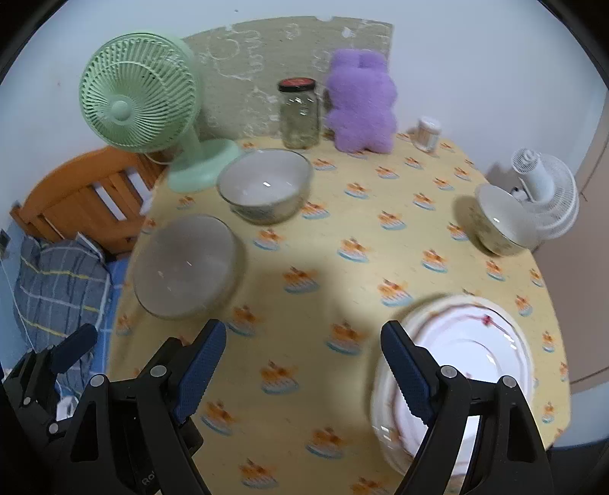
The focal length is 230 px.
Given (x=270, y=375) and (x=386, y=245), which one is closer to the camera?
(x=270, y=375)

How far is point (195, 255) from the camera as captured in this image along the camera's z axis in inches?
10.32

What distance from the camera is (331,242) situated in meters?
0.310

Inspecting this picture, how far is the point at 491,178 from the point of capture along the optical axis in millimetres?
587

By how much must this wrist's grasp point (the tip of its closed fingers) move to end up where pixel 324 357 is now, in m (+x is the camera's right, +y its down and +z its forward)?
(0.022, 0.065, 0.102)

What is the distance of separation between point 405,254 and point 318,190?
0.556 feet

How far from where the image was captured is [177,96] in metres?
0.214

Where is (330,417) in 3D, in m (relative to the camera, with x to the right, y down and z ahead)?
(0.028, 0.157, 0.196)

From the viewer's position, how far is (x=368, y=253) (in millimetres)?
297

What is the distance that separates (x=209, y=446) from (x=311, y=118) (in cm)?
51.9

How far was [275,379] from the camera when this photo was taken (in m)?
0.221

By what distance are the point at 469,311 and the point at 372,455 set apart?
178 mm

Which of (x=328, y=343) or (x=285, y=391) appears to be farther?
(x=328, y=343)

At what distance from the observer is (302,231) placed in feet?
1.056

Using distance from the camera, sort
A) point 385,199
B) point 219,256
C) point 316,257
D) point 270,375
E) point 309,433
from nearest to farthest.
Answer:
point 309,433 → point 270,375 → point 219,256 → point 316,257 → point 385,199

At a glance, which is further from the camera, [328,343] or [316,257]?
[316,257]

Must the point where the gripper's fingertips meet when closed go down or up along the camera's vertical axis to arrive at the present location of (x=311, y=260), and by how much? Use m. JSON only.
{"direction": "up", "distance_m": 0.037}

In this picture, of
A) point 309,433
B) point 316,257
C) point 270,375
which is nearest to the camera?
point 309,433

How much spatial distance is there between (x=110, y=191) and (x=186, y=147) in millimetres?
379

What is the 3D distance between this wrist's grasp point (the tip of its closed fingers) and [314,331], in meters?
0.125

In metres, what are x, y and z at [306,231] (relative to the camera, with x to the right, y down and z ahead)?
(0.006, -0.040, 0.321)

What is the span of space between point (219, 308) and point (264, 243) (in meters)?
0.107

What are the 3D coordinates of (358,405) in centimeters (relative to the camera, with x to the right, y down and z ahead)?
(5.6, 14.6, 20.0)

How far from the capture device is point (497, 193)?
0.272 metres

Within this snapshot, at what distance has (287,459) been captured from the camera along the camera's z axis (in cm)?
17.2

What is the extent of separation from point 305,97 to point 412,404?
17.41 inches

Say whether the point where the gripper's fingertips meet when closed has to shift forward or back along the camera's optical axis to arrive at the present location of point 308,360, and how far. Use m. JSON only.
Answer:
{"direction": "forward", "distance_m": 0.101}
